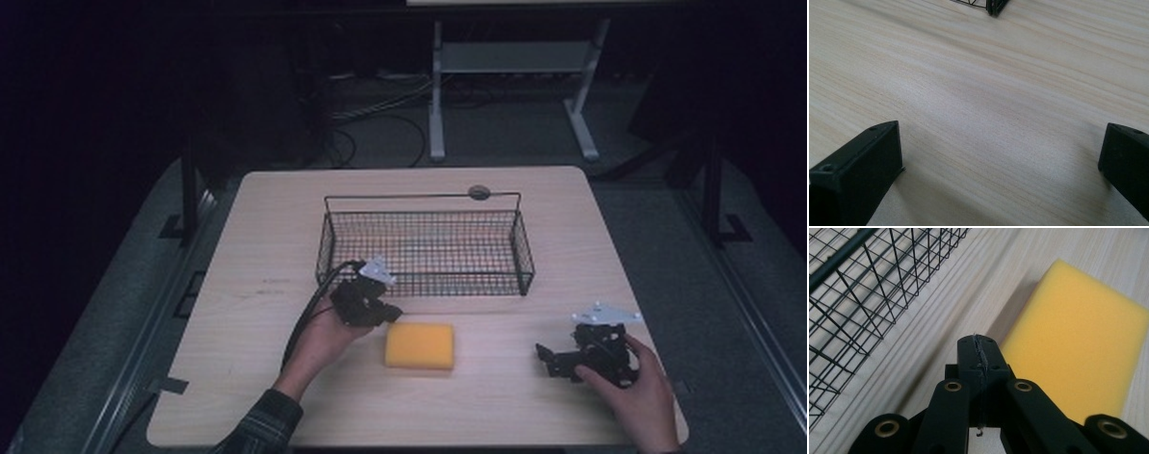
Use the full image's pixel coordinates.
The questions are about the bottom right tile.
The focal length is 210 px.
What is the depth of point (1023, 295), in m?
0.162
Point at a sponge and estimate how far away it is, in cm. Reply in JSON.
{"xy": [1076, 349], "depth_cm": 11.8}
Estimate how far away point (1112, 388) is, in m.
0.112
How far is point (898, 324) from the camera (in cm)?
14.3
